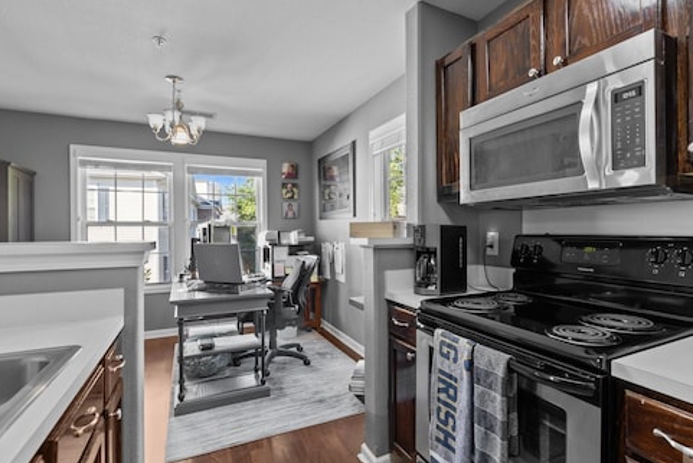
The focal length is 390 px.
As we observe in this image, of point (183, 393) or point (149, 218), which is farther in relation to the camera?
point (149, 218)

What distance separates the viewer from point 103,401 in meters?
1.27

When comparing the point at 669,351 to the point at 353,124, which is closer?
the point at 669,351

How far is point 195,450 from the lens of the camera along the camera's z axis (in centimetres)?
234

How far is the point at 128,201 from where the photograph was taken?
4780 millimetres

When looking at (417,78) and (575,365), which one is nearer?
(575,365)

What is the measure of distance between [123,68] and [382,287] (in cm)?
267

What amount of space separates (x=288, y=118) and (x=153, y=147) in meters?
1.67

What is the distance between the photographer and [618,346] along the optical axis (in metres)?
1.06

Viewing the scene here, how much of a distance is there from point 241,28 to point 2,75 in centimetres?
222

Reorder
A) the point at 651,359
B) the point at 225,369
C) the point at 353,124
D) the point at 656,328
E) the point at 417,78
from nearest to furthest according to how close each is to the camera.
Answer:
the point at 651,359 → the point at 656,328 → the point at 417,78 → the point at 225,369 → the point at 353,124

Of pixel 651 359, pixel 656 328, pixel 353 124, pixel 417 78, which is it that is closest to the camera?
pixel 651 359

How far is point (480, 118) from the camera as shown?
70.1 inches

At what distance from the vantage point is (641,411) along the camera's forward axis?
36.0 inches

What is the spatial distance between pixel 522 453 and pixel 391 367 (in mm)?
841

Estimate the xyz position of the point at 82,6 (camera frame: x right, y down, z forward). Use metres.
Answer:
(-1.48, -1.27, 2.28)

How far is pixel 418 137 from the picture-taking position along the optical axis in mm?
2210

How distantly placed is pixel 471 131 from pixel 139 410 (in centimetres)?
188

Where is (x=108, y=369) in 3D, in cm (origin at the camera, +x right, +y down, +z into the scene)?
(-76, 44, 132)

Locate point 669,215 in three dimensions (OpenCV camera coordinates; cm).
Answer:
(124, -6, 142)

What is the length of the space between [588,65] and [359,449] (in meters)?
2.21

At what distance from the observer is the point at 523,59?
1.65 metres

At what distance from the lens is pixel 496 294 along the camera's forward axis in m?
1.90
